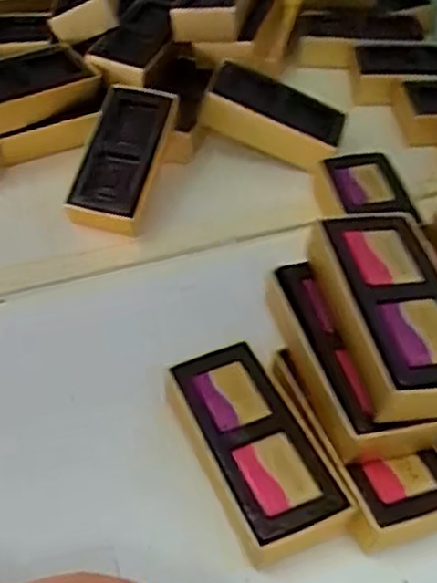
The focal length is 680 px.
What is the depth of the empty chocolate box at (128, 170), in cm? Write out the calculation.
Endpoints: (145, 89), (96, 229)
Real size: about 11.4 cm
Apparent size = sqrt((145 - 96)^2 + (229 - 89)^2) = 148 px
Depth = focal length * real size / apparent size = 680 * 11.4 / 148 = 52.4 cm
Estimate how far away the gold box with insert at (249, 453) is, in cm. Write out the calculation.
Endpoints: (210, 351), (309, 545)
Real size: about 12.0 cm
Apparent size = sqrt((309 - 210)^2 + (545 - 351)^2) = 218 px
Depth = focal length * real size / apparent size = 680 * 12.0 / 218 = 37.4 cm
